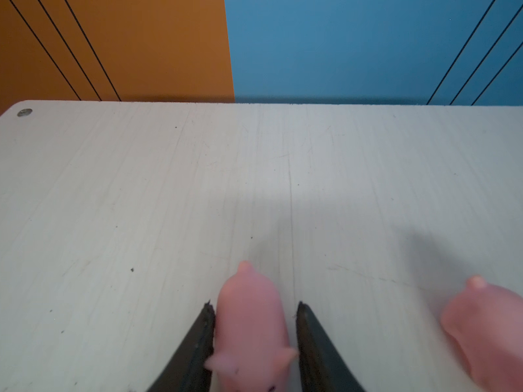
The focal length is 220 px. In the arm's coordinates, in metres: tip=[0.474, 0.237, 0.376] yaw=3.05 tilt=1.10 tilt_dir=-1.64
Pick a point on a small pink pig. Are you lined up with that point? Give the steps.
Small pink pig: at (251, 322)
Where the gripper would land if lowered vertically: (253, 315)
Offset right in the image ≈ 0.000 m
Offset up in the image ≈ -0.004 m
Image right, in the arm's axes = (cos(yaw), sin(yaw)) = (cos(3.05), sin(3.05)) = (-0.996, 0.091)
Image up, in the arm's axes = (-sin(yaw), cos(yaw)) = (-0.091, -0.996)
Move = offset right × image right + offset up × image up = 0.000 × (-0.996, 0.091) + (-0.004) × (-0.091, -0.996) = (0.000, 0.004) m
Target = tip + move = (0.474, 0.237) + (0.000, 0.004) = (0.474, 0.241) m
Length of the move = √(0.000² + 0.004²) = 0.004 m
Lined up (within 0.02 m)? 0.004 < 0.02, so yes
